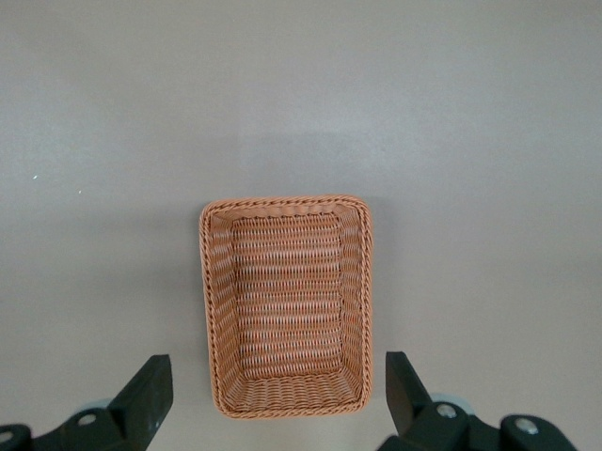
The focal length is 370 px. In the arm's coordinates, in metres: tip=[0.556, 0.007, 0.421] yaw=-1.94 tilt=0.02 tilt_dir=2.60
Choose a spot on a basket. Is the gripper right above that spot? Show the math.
Basket: pixel (287, 258)
Going straight down, the gripper lands at: (294, 230)
Offset right in the picture ~ -0.011 m
Offset up in the picture ~ -0.045 m
Picture right, in the arm's axes = (cos(yaw), sin(yaw)) = (cos(-1.94), sin(-1.94)) = (-0.361, -0.933)
Picture up, in the arm's axes = (-sin(yaw), cos(yaw)) = (0.933, -0.361)
Move = offset right * picture right + offset up * picture up = -0.011 * (-0.361, -0.933) + (-0.045) * (0.933, -0.361) = (-0.038, 0.027) m
Goal = tip + move = (0.556, 0.007) + (-0.038, 0.027) = (0.518, 0.034) m
Length of the move = sqrt((-0.038)**2 + 0.027**2) = 0.047 m
Lined up (within 0.02 m)? 0.047 >= 0.02, so no
